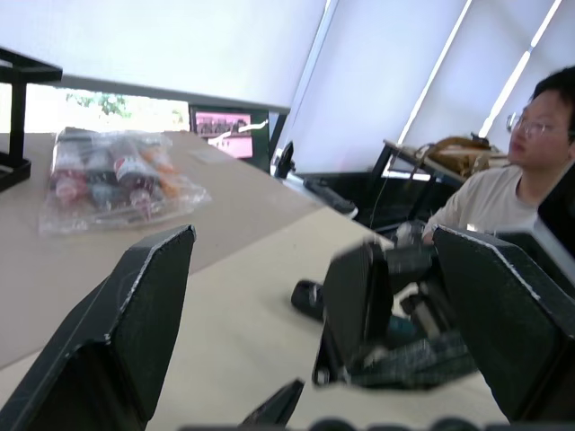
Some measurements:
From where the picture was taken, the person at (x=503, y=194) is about 939 mm away.
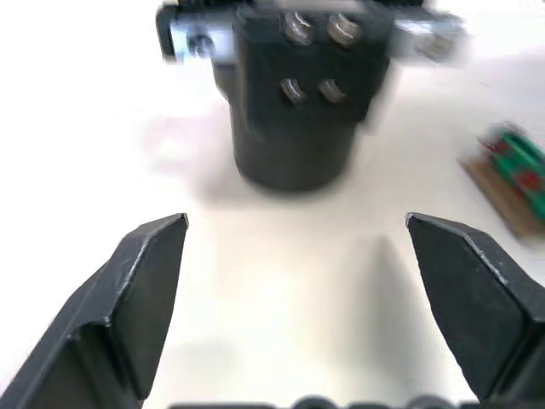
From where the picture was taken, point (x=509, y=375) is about 61 mm away.
